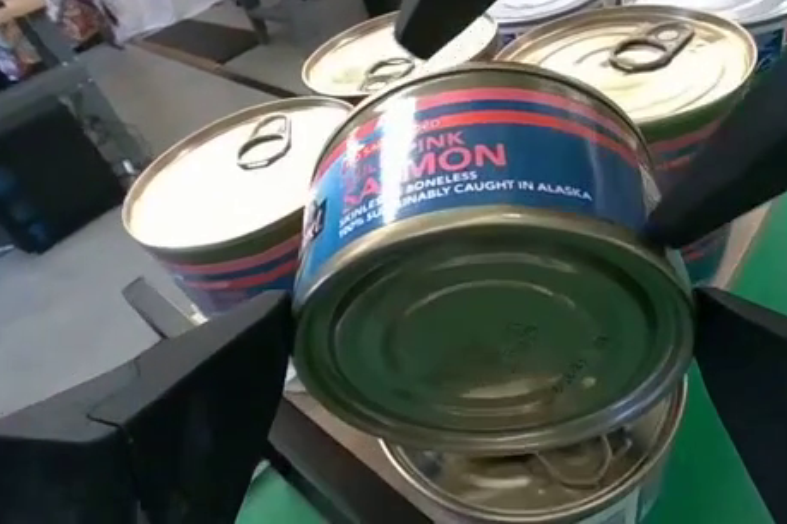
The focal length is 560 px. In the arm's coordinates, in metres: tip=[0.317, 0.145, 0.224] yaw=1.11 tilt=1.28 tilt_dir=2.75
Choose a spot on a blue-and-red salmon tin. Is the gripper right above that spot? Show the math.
Blue-and-red salmon tin: pixel (492, 201)
Spot straight below the gripper: (498, 317)
Offset right in the picture ~ 0.005 m
Offset up in the picture ~ -0.006 m, ignoring height (the point only appears above the landing spot because of the viewpoint)
Picture right, in the arm's axes = (cos(yaw), sin(yaw)) = (cos(1.11), sin(1.11)) = (0.445, 0.896)
Picture up, in the arm's axes = (-sin(yaw), cos(yaw)) = (-0.896, 0.445)
Move = offset right * picture right + offset up * picture up = 0.005 * (0.445, 0.896) + (-0.006) * (-0.896, 0.445) = (0.008, 0.002) m
New position = tip + move = (0.317, 0.145) + (0.008, 0.002) = (0.325, 0.147) m
Distance to move = sqrt(0.008**2 + 0.002**2) = 0.008 m
Lined up (within 0.02 m)? 0.008 < 0.02, so yes
